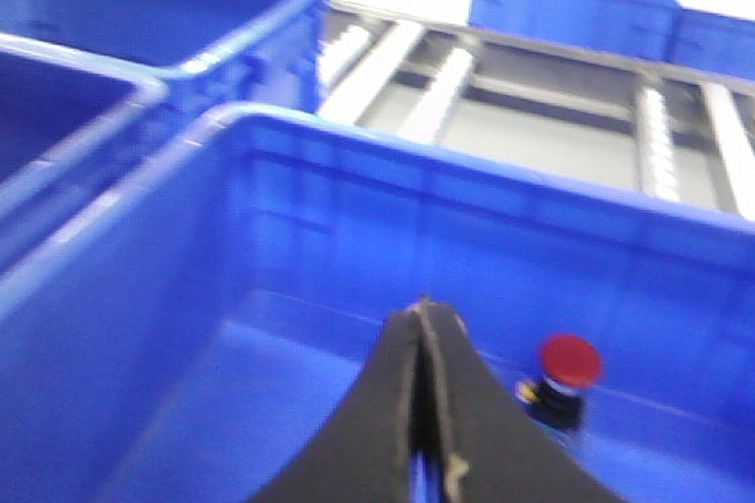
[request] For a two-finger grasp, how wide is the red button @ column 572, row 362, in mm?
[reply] 36
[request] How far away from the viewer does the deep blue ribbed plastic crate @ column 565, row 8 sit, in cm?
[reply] 114.1
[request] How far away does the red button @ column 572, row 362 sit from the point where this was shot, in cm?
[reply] 37.9
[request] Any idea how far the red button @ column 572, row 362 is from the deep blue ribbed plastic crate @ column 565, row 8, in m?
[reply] 0.881
